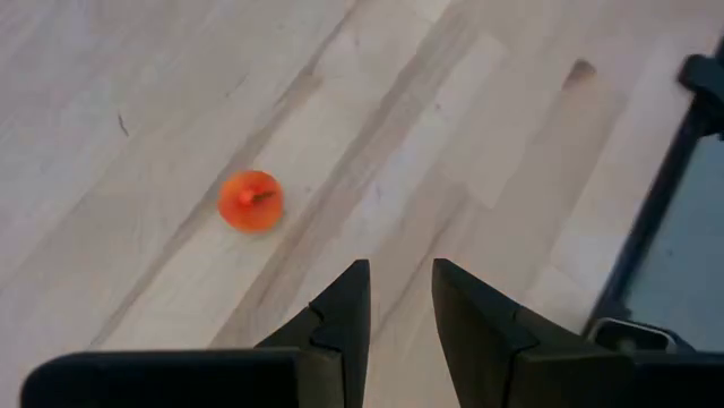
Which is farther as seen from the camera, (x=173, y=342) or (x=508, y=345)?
(x=173, y=342)

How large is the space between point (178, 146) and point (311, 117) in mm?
73

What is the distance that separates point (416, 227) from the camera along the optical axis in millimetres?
213

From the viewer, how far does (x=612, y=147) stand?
24.9 centimetres

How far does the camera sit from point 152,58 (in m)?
0.20

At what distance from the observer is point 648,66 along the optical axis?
0.27 m

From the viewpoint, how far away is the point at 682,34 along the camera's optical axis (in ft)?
0.91

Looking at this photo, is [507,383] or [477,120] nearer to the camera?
[507,383]

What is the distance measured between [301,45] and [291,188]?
3.34 inches

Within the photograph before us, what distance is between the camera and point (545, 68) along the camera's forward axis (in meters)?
0.25

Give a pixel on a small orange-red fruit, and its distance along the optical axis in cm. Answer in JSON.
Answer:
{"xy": [250, 200], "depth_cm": 17.3}

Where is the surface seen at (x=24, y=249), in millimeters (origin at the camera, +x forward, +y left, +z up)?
(172, 162, -20)

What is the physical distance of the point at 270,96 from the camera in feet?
0.67

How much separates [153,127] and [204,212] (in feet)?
0.17

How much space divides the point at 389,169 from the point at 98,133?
0.15 m

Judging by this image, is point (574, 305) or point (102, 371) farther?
point (574, 305)

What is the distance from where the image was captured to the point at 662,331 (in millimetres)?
190

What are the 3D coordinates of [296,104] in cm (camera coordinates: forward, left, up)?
(20.8, 3.9, 5.8)
